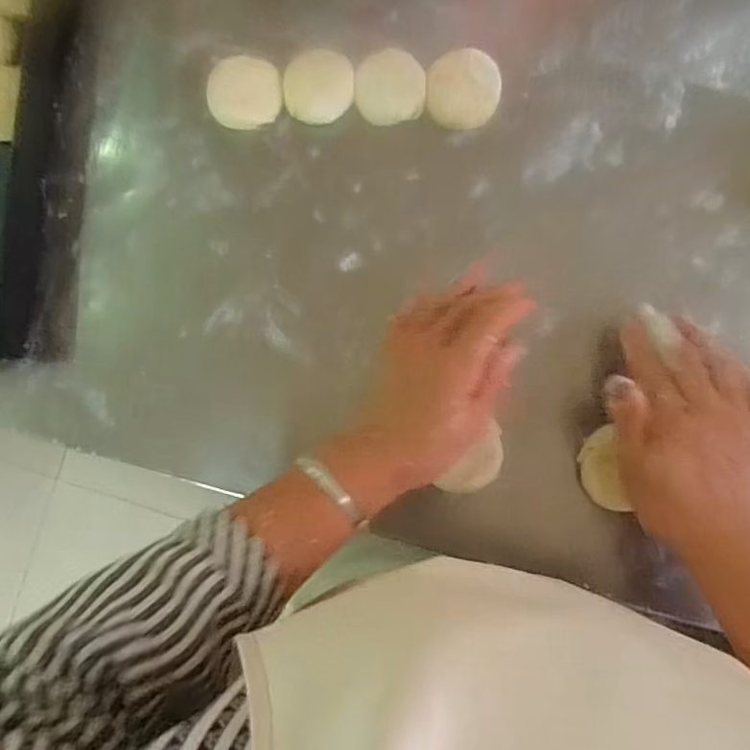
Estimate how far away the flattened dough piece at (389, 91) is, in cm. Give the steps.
Edges: (389, 47), (389, 126)
Real size ≈ 6.3 cm
Size in the image = 126 - 47 = 79 px
Focal length ≈ 560 px
Depth = focal length * real size / size in the image = 560 * 6.3 / 79 = 44.7 cm
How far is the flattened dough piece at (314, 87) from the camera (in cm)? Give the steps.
Edges: (318, 48), (318, 125)
Real size ≈ 6.3 cm
Size in the image = 125 - 48 = 77 px
Depth = focal length * real size / size in the image = 560 * 6.3 / 77 = 45.8 cm
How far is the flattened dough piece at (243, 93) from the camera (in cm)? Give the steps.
Edges: (205, 92), (282, 92)
Real size ≈ 6.2 cm
Size in the image = 282 - 205 = 77 px
Depth = focal length * real size / size in the image = 560 * 6.2 / 77 = 45.1 cm
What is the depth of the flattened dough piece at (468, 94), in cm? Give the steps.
Edges: (464, 47), (463, 130)
Real size ≈ 6.5 cm
Size in the image = sqrt((464 - 463)^2 + (130 - 47)^2) = 83 px
Depth = focal length * real size / size in the image = 560 * 6.5 / 83 = 43.9 cm
